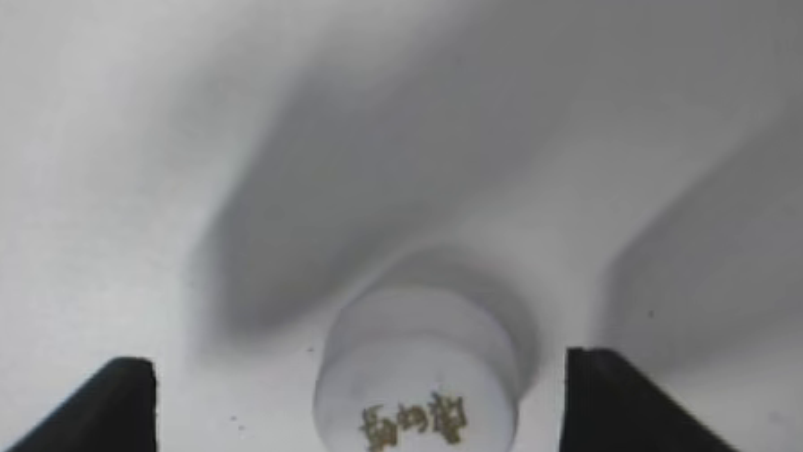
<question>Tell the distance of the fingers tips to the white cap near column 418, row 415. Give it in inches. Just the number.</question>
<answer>0.7</answer>
